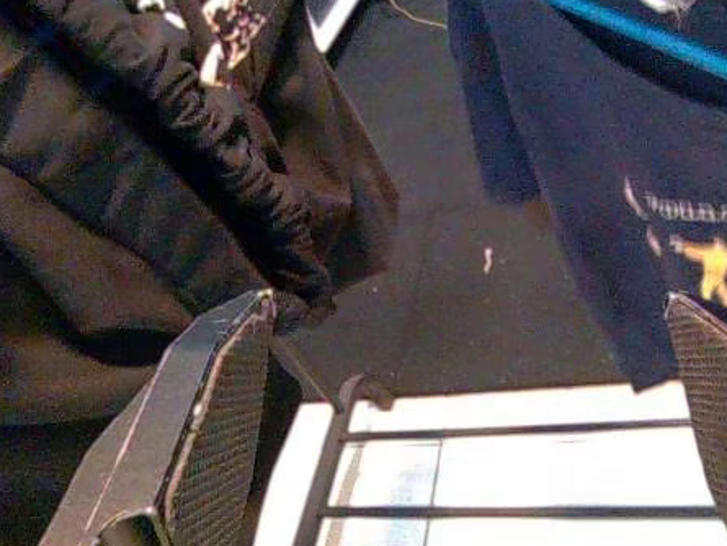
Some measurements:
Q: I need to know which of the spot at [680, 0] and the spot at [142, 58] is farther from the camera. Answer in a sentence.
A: In terms of distance to the camera, between the spot at [680, 0] and the spot at [142, 58] the larger belongs to the spot at [142, 58].
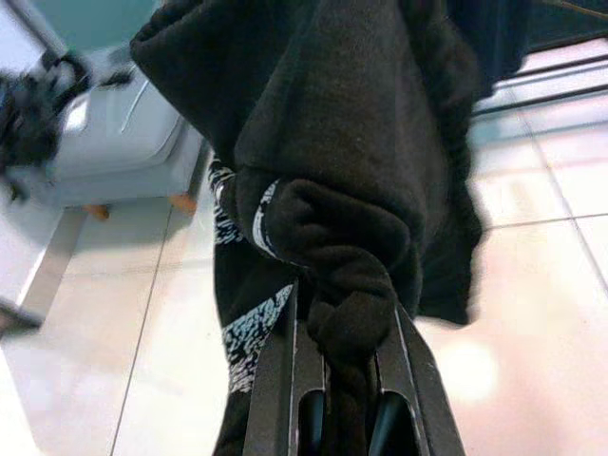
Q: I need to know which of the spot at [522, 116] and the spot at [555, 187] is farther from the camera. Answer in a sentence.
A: In terms of distance to the camera, between the spot at [522, 116] and the spot at [555, 187] the larger belongs to the spot at [522, 116].
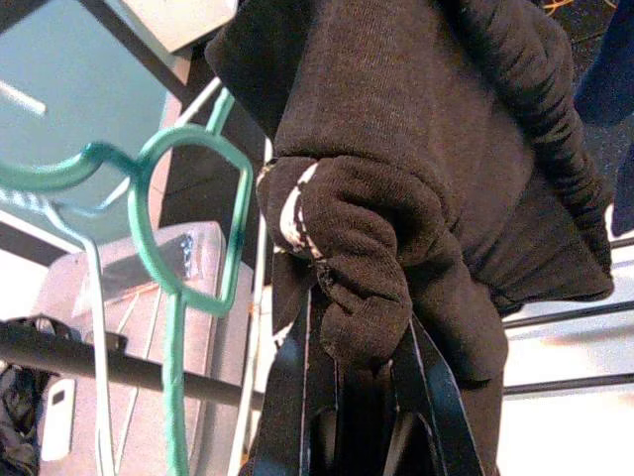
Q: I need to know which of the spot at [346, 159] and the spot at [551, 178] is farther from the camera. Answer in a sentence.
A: In terms of distance to the camera, between the spot at [346, 159] and the spot at [551, 178] the larger belongs to the spot at [551, 178].
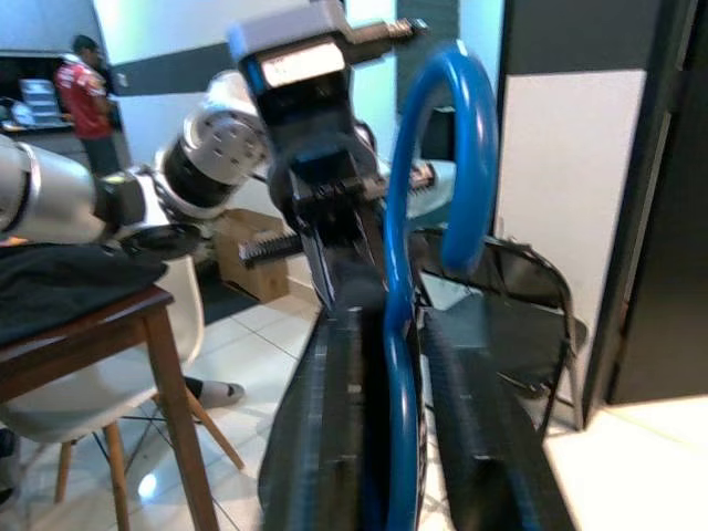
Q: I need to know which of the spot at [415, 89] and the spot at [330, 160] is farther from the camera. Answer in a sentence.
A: In terms of distance to the camera, between the spot at [415, 89] and the spot at [330, 160] the larger belongs to the spot at [330, 160].
